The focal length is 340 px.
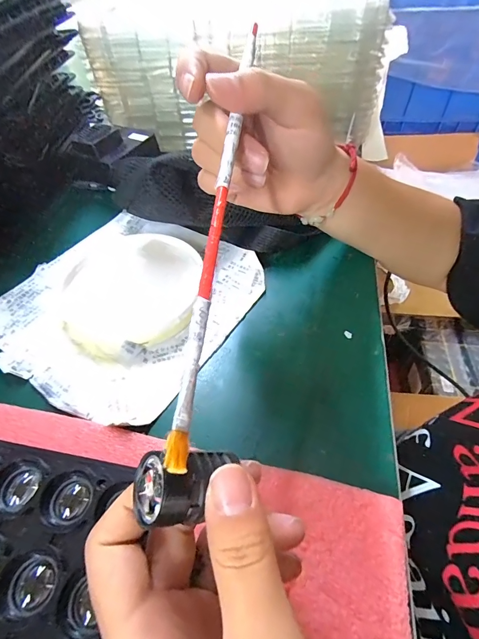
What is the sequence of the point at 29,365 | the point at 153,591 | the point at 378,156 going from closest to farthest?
the point at 153,591, the point at 29,365, the point at 378,156

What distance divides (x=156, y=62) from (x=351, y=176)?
289mm

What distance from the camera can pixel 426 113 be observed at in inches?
42.58

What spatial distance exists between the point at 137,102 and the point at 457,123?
1.131 m

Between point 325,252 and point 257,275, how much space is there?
0.073 metres

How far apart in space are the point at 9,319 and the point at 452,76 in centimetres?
129.5

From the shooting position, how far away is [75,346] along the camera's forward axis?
266 millimetres

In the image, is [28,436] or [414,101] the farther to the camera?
[414,101]

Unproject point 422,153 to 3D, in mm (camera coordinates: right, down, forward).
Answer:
(630, -573, 1170)

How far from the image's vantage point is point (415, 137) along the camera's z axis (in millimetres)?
1138

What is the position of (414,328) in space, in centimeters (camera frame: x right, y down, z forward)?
(43.7, 2.2, 84.7)

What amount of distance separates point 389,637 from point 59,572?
0.145 metres

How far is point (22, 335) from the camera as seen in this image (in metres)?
0.277

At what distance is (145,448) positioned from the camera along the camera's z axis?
0.206m

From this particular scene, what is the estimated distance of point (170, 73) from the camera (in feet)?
1.259

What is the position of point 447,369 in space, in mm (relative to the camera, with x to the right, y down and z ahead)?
(471, 112, 770)

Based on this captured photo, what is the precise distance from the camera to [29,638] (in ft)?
0.419

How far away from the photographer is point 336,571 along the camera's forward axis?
16.6 cm

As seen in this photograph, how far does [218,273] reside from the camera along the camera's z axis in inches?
12.24

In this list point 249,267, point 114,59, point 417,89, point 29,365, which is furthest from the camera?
point 417,89

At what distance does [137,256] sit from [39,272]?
9.7cm

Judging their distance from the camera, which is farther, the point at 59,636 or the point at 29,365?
the point at 29,365

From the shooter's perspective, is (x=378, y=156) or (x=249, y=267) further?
(x=378, y=156)
